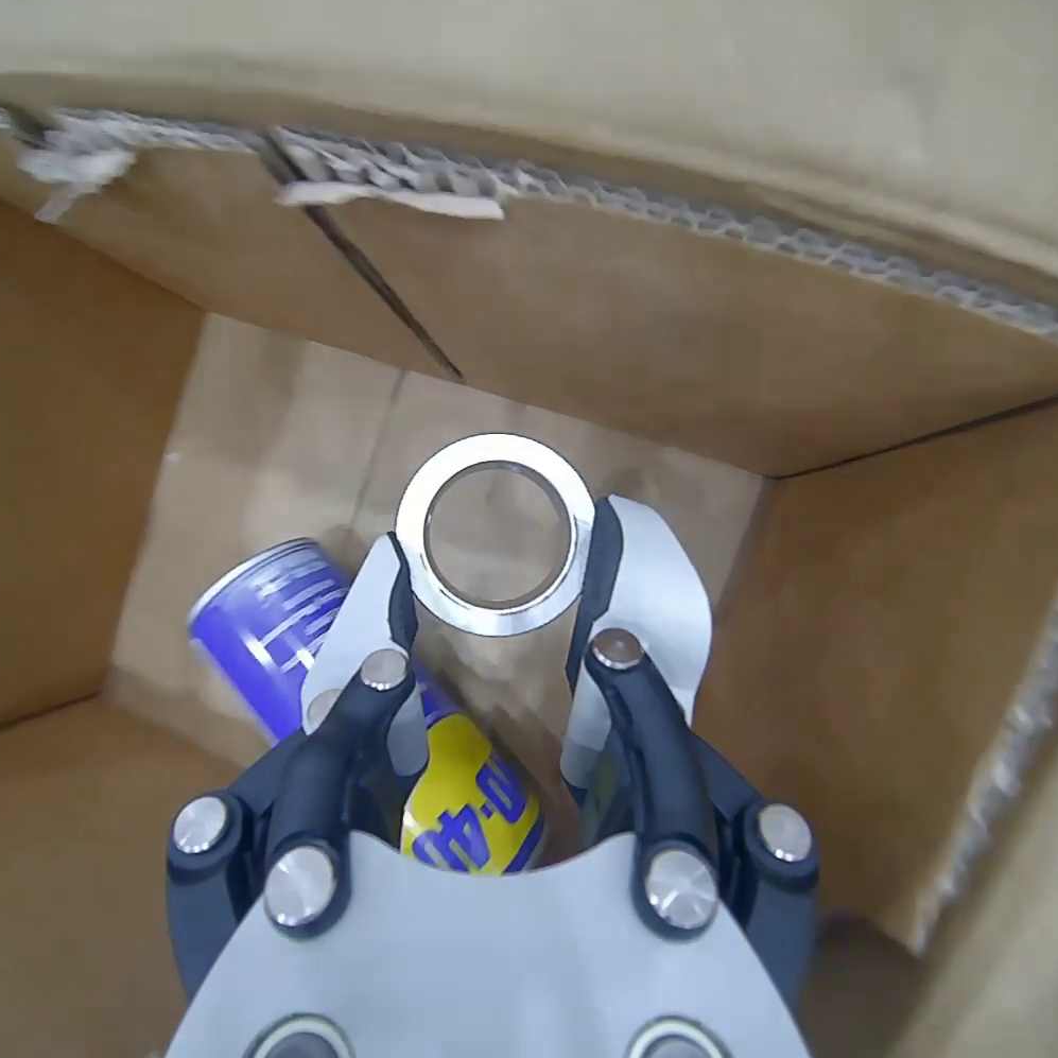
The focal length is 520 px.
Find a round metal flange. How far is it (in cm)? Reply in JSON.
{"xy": [486, 450], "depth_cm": 13.4}
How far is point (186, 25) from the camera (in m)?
0.080
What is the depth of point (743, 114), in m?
0.066
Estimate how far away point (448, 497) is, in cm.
25.2
